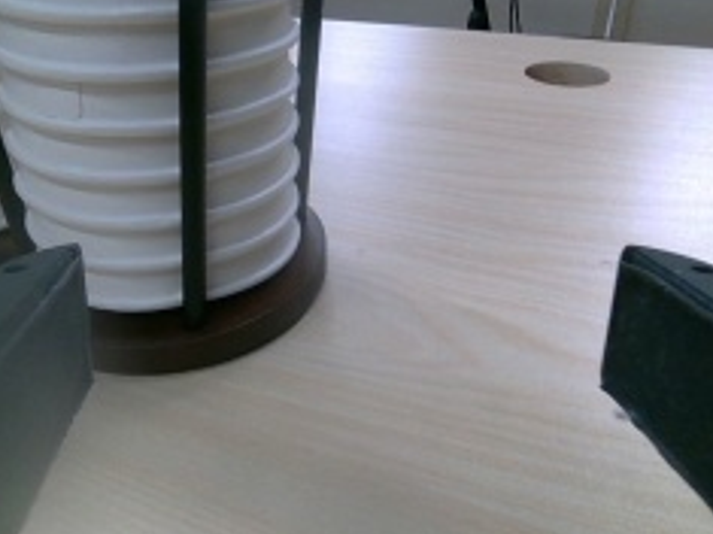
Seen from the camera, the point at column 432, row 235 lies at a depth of 25.4 centimetres.
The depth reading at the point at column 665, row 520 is 15.5 centimetres.
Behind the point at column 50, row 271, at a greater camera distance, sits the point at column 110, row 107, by 6.4 centimetres.
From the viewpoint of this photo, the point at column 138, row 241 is 17.3 centimetres away.
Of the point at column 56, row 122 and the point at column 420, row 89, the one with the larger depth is the point at column 420, row 89.
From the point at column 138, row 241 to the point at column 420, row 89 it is 25.6 centimetres.
